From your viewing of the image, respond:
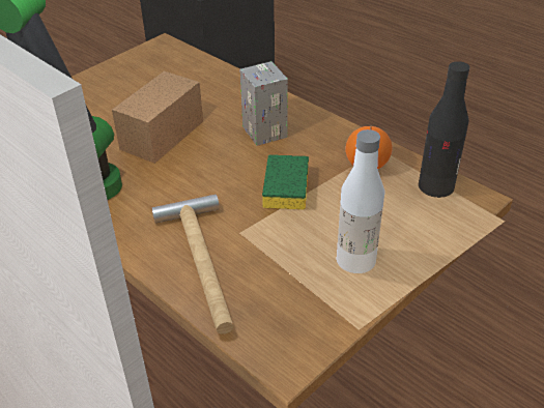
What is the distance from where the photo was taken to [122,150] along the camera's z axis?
127.5cm

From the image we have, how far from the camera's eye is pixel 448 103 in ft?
3.478

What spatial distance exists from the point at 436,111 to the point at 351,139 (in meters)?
0.165

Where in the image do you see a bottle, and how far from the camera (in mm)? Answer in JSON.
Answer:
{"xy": [361, 208], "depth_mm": 947}

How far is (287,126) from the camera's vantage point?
128.5 cm

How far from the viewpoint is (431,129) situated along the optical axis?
3.590 feet

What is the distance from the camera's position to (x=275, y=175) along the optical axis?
116.3 cm

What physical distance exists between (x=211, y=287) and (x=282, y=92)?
422mm

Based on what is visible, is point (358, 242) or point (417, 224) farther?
point (417, 224)

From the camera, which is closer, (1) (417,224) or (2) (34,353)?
(2) (34,353)

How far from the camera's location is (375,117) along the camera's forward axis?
2.909 metres

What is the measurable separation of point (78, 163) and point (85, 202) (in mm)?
31

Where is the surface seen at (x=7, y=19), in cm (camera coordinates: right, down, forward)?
(-38.6, -27.1, 96.7)

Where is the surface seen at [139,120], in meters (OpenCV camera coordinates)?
(-0.236, -0.149, 1.195)

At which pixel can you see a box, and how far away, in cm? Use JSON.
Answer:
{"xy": [158, 116], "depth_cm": 120.5}

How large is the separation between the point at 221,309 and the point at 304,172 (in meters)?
0.324

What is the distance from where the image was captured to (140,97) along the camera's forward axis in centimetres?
124.6

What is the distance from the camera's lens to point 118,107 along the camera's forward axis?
1.224 meters
